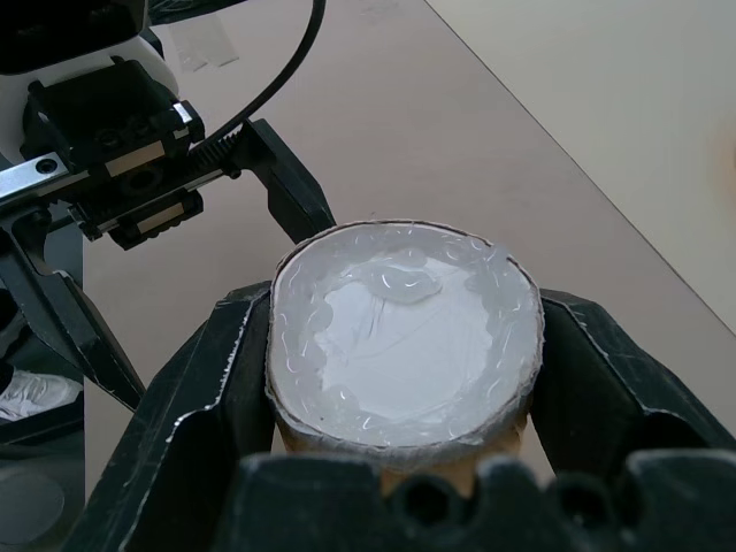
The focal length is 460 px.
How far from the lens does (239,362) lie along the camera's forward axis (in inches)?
2.69

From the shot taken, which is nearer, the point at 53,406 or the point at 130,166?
the point at 130,166

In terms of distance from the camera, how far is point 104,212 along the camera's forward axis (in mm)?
150

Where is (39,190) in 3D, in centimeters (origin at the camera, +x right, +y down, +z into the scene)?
(-9.2, -2.4, 12.9)

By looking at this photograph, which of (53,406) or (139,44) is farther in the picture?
(53,406)

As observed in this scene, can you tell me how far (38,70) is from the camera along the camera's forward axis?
13.0 cm

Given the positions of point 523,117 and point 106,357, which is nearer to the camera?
point 106,357

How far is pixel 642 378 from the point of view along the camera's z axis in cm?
6.3

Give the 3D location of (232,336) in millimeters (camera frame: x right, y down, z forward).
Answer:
(-21, 10, 73)

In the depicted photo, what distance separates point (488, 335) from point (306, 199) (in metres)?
0.096

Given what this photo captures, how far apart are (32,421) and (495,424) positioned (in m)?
1.050

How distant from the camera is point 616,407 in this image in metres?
0.063

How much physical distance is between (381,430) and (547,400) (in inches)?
1.28

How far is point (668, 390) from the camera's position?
0.203ft

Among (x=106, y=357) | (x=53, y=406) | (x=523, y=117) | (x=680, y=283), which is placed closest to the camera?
(x=106, y=357)

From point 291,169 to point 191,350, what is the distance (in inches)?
4.21

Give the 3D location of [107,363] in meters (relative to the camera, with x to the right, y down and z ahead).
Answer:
(-0.069, 0.024, 0.122)

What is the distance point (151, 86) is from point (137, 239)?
0.059 m

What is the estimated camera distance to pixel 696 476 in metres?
0.055

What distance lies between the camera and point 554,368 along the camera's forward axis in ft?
0.267

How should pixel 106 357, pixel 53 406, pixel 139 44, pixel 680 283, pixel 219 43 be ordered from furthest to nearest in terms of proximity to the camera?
pixel 53 406 > pixel 219 43 > pixel 680 283 > pixel 139 44 > pixel 106 357

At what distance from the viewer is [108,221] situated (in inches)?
6.00

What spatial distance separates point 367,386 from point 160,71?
0.134 m
